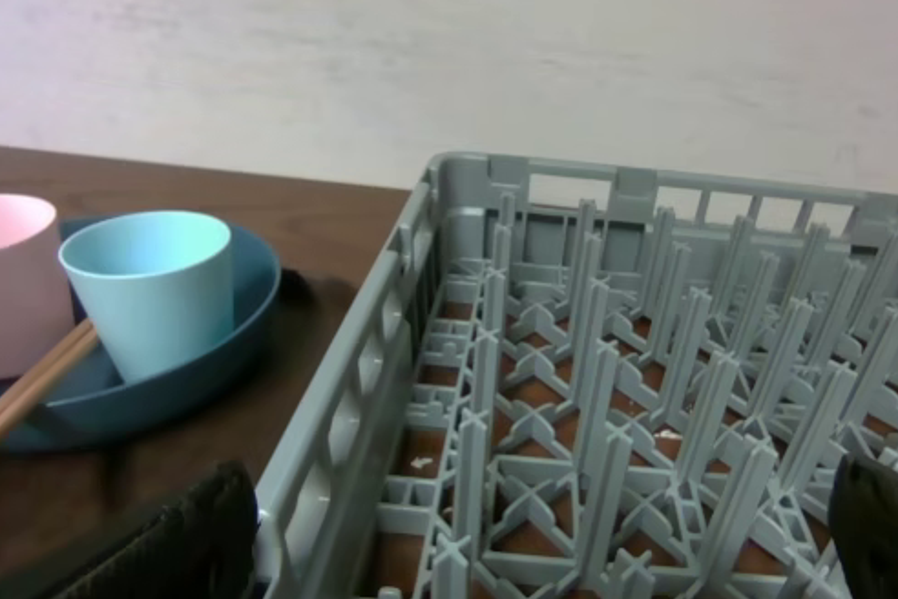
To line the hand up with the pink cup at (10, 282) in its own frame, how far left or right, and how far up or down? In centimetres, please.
Go 25.8 centimetres left and 4.6 centimetres down.
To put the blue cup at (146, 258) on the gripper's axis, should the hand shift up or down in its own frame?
It's down in the gripper's frame.
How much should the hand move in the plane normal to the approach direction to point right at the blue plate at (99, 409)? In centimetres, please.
Go 19.7 centimetres left and 9.0 centimetres down.
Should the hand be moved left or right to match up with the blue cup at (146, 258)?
Left, as far as I can tell.
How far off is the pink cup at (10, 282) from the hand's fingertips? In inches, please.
The gap is 12.8 inches.
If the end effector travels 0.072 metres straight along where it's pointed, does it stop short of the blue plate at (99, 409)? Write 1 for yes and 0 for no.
1
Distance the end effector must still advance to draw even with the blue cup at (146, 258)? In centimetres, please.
The blue cup at (146, 258) is 22.7 centimetres ahead.
